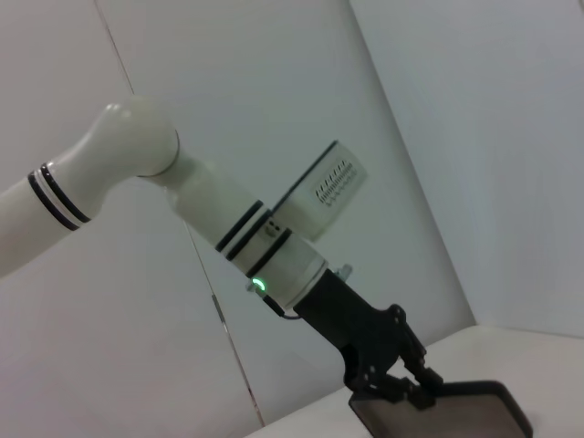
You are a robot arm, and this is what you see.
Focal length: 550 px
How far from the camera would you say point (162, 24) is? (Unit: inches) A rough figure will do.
34 in
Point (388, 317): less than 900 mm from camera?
Yep
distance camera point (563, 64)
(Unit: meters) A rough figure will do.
0.57 m
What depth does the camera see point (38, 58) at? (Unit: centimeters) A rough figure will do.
82 cm
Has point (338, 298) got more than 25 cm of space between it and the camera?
Yep
